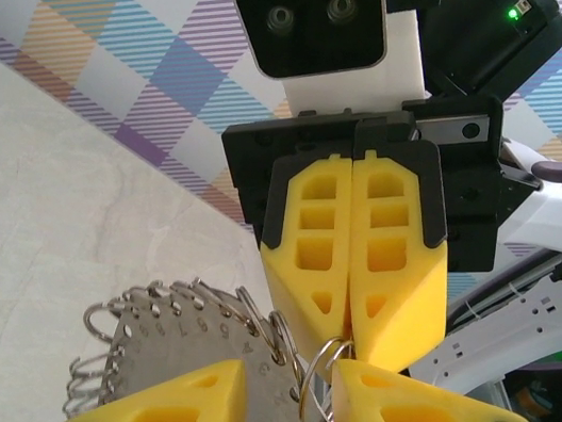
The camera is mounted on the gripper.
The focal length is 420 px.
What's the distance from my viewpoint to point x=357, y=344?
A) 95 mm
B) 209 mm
A)
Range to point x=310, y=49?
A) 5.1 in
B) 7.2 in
A)
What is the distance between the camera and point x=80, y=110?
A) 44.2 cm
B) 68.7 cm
B)
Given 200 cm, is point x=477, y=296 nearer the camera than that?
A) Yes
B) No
A)
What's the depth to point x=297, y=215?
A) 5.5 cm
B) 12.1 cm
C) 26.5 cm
B)
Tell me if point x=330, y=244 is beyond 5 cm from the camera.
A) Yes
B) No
A)
